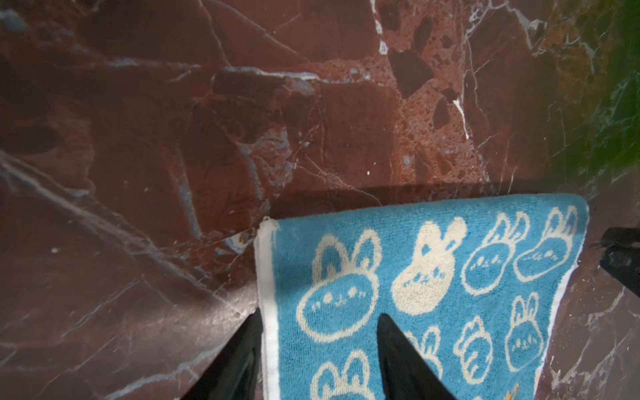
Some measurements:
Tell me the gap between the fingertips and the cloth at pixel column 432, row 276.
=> 9.3 centimetres away.
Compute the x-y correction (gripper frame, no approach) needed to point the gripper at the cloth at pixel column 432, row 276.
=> It's 7.6 centimetres right and 2.2 centimetres down in the gripper's frame.
